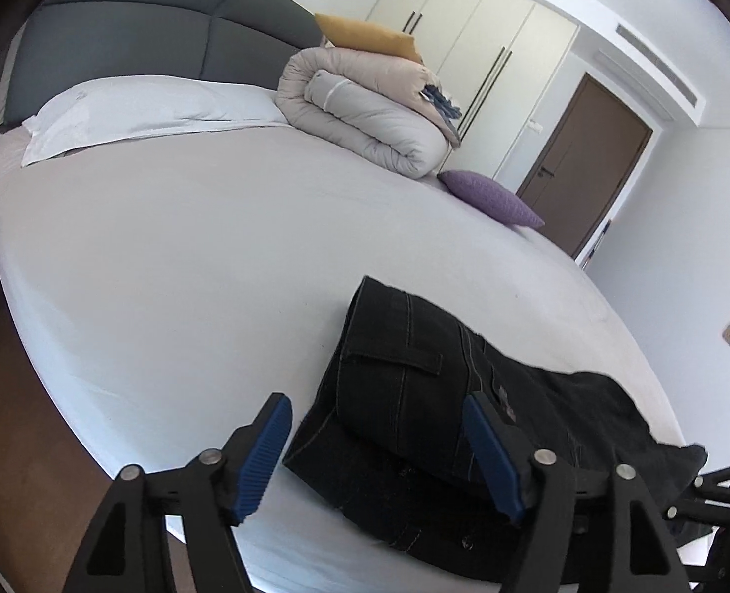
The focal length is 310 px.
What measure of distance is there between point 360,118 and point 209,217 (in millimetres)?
744

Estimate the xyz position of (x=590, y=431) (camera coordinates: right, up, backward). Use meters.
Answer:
(0.274, -0.160, -0.269)

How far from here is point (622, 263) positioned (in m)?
1.864

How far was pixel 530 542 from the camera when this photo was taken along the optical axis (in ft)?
0.131

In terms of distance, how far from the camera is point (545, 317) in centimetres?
52.3

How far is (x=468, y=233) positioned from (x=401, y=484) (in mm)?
669

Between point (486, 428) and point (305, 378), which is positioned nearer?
point (486, 428)

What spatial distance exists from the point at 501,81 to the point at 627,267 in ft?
5.766

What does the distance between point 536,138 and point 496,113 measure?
2.246 ft

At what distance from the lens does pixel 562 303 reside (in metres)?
0.640

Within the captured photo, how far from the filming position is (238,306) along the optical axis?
25.6 centimetres

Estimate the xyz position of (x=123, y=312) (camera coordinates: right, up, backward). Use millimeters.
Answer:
(-199, -9, -194)

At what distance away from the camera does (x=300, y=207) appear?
0.465 metres

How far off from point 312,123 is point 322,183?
55.7 centimetres

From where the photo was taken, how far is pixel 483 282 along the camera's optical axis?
1.698 ft

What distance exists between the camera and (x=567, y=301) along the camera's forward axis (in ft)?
2.233

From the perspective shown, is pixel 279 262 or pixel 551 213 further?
pixel 551 213

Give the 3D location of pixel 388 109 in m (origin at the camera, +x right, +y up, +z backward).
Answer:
(0.069, 0.604, -0.850)

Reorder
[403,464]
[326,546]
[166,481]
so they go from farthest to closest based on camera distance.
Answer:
[403,464], [326,546], [166,481]

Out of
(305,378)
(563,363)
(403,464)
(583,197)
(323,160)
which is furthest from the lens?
(583,197)

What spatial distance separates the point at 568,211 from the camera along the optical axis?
2.394 meters

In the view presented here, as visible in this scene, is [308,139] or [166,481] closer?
[166,481]

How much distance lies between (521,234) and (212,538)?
50.16 inches
